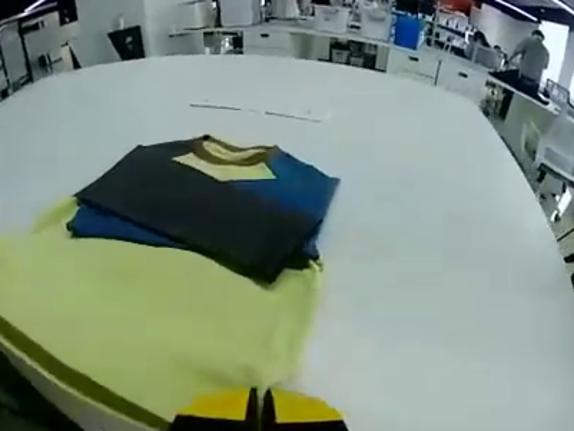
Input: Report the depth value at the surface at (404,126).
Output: Roughly 58.8 cm from the viewpoint.
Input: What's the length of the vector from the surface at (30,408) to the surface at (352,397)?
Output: Approximately 26.9 cm.
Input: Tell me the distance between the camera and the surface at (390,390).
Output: Depth: 19.3 cm.
